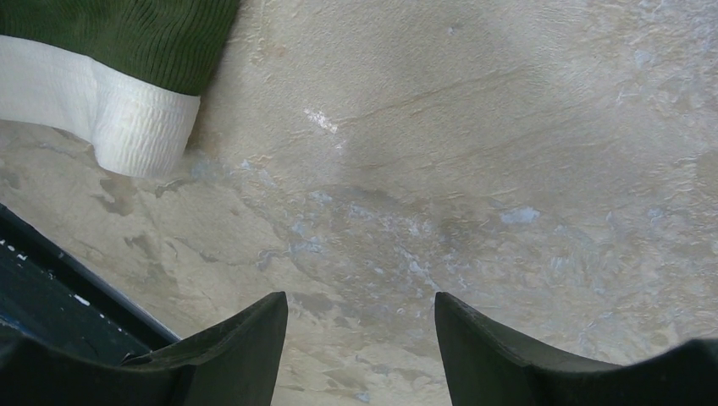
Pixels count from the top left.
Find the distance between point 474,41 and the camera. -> 13.2 centimeters.
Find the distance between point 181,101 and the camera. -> 13.8 centimeters.
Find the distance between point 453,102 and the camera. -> 14.3 centimeters.
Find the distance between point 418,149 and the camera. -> 15.4 centimeters.
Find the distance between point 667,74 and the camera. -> 12.6 centimeters.
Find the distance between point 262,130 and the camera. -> 16.3 centimeters.
